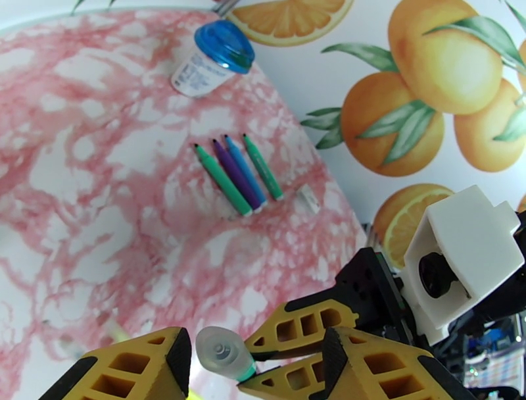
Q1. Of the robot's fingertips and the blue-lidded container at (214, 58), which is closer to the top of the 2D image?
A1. The blue-lidded container at (214, 58).

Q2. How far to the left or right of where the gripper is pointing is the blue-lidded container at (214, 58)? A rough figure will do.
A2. Left by 56 millimetres.

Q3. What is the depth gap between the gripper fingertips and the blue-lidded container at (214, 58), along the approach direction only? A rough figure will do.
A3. Approx. 309 millimetres.

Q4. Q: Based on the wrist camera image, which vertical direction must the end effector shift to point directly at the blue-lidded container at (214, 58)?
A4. Up.

